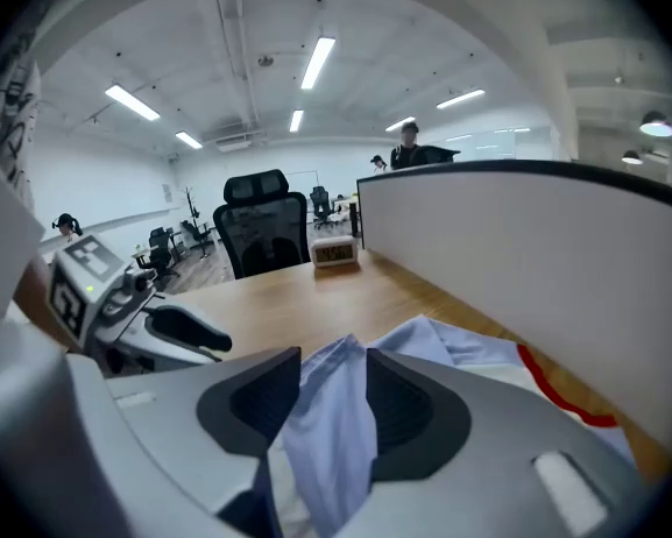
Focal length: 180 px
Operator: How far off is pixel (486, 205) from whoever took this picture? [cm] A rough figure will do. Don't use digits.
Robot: Twenty-one centimetres.
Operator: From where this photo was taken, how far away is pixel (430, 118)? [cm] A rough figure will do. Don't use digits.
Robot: Three hundred ninety-two centimetres.
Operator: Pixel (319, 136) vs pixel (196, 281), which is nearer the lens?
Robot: Pixel (196, 281).
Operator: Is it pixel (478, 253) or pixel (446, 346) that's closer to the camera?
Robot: Pixel (446, 346).
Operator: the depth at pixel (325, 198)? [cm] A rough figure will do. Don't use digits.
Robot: Four hundred fifty-nine centimetres.
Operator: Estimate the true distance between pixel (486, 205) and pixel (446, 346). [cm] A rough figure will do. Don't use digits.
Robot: Twenty-two centimetres.
